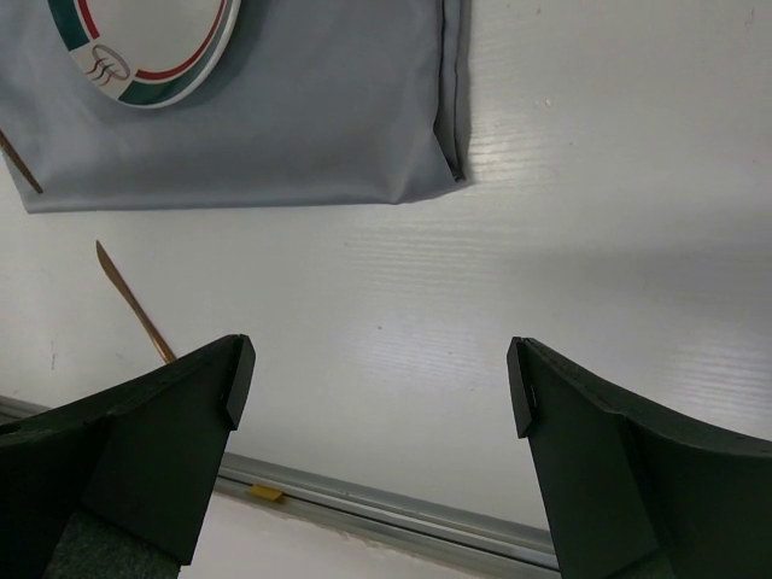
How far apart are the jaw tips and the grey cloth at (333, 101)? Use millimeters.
208
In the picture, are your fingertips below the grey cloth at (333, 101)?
yes
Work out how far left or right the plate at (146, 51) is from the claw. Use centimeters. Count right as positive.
-18.4
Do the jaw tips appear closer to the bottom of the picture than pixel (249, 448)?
no
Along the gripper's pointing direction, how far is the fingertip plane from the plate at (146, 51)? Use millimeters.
278
